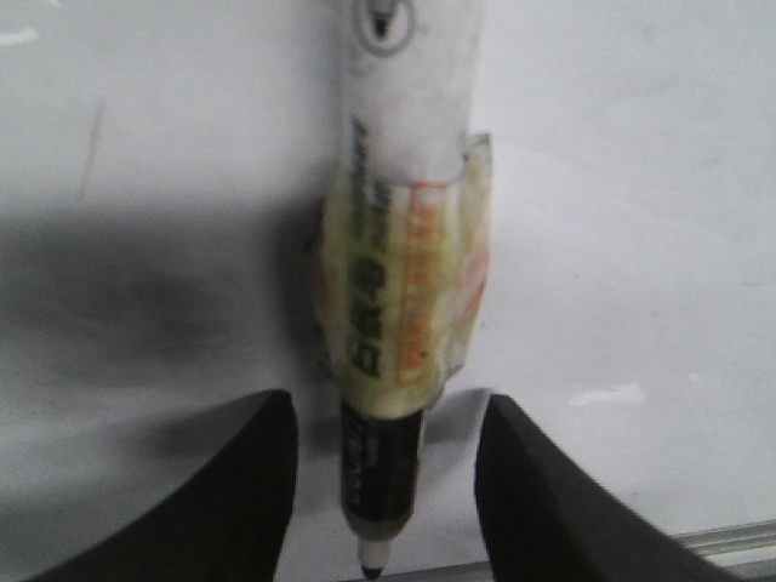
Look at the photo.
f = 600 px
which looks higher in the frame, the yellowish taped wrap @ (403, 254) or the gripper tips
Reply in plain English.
In the frame, the yellowish taped wrap @ (403, 254) appears higher than the gripper tips.
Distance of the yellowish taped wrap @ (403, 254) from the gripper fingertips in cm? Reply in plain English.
The distance from the fingertips to the yellowish taped wrap is 5 cm.
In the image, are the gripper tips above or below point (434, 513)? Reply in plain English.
In the image, the gripper tips are above point (434, 513).
